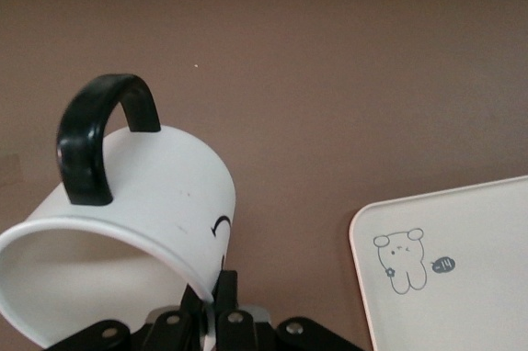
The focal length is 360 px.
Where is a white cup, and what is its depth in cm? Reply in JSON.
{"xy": [99, 254], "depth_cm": 18.5}
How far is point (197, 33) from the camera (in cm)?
40.1
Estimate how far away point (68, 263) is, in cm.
16.7
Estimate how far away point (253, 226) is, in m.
0.36
